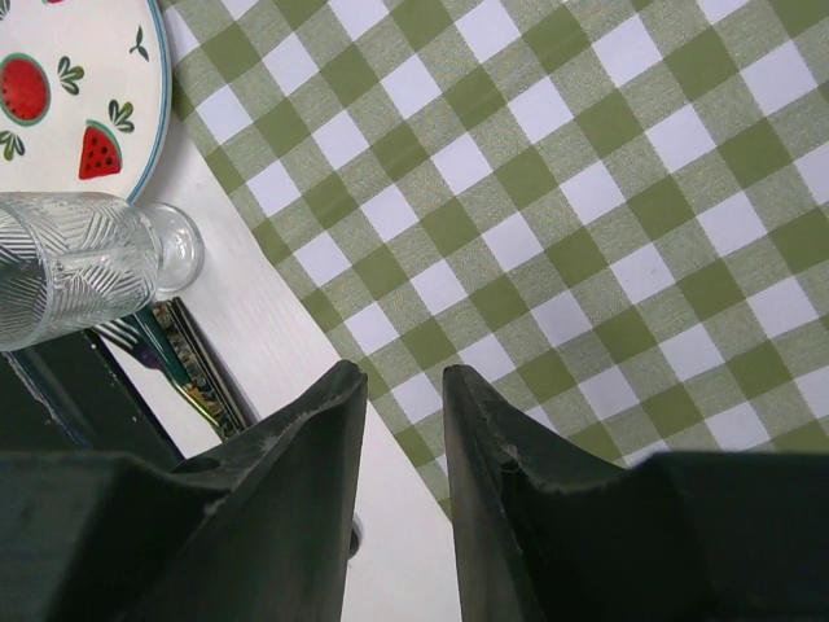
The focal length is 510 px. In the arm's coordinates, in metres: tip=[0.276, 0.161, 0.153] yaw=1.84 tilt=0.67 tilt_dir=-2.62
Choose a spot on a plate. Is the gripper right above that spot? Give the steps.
Plate: at (78, 78)
Going straight down, the gripper lands at: (457, 285)
Error right in the image ≈ -0.228 m
Error up in the image ≈ 0.118 m
Image right, in the arm's axes = (cos(yaw), sin(yaw)) = (cos(1.84), sin(1.84)) = (-0.266, 0.964)
Image up, in the arm's axes = (-sin(yaw), cos(yaw)) = (-0.964, -0.266)
Move = error right × image right + error up × image up = -0.228 × (-0.266, 0.964) + 0.118 × (-0.964, -0.266) = (-0.053, -0.251) m
Target = tip + move = (0.276, 0.161) + (-0.053, -0.251) = (0.223, -0.090) m
Distance to move = √((-0.053)² + (-0.251)²) = 0.257 m
Lined up (within 0.02 m)? 0.257 ≥ 0.02, so no
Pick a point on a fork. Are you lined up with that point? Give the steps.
Fork: at (158, 359)
Going straight down, the gripper lands at: (457, 285)
Error right in the image ≈ -0.191 m
Error up in the image ≈ -0.054 m
Image right, in the arm's axes = (cos(yaw), sin(yaw)) = (cos(1.84), sin(1.84)) = (-0.266, 0.964)
Image up, in the arm's axes = (-sin(yaw), cos(yaw)) = (-0.964, -0.266)
Move = error right × image right + error up × image up = -0.191 × (-0.266, 0.964) + (-0.054) × (-0.964, -0.266) = (0.103, -0.170) m
Target = tip + move = (0.276, 0.161) + (0.103, -0.170) = (0.379, -0.009) m
Distance to move = √(0.103² + (-0.170)²) = 0.199 m
Lined up (within 0.02 m)? 0.199 ≥ 0.02, so no
